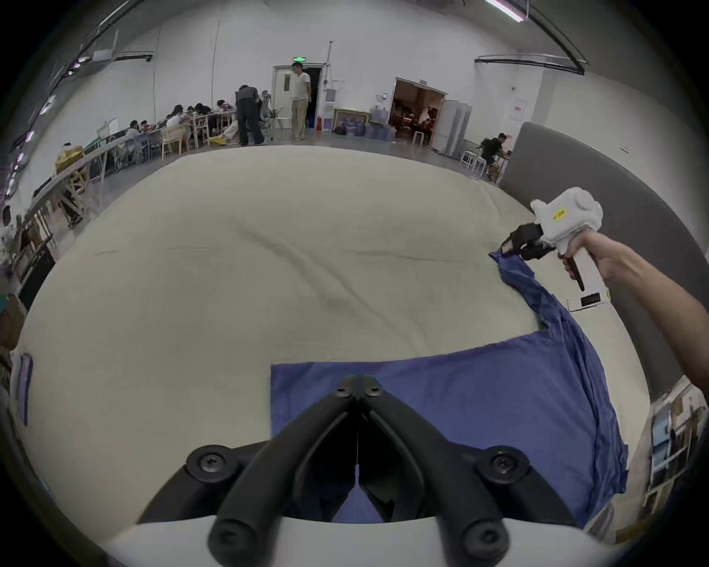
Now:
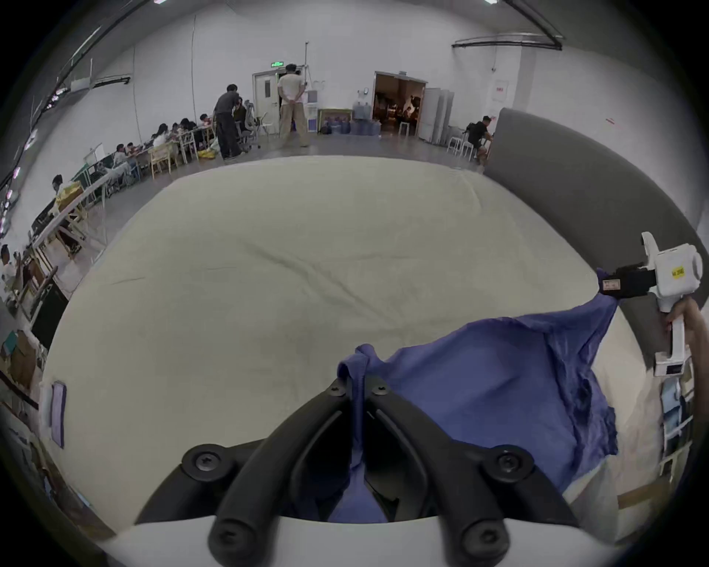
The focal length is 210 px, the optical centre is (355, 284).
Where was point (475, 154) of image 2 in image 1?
[487, 170]
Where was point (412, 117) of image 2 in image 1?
[427, 127]
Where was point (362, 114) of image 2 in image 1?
[378, 119]
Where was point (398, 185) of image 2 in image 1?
[417, 184]
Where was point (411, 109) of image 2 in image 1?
[427, 119]
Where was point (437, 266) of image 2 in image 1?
[466, 275]
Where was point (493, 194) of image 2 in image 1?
[513, 207]
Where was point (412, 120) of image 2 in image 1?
[427, 130]
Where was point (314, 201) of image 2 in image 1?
[323, 186]
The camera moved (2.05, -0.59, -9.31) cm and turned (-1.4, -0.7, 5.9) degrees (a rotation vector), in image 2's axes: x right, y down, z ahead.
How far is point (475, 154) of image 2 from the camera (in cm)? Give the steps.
In image 1: (487, 170)
Lens distortion: too large to triangulate
Depth by eye ≈ 404.1 cm
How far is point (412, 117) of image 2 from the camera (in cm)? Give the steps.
In image 1: (427, 127)
Lens distortion: too large to triangulate
Depth by eye ≈ 556.6 cm
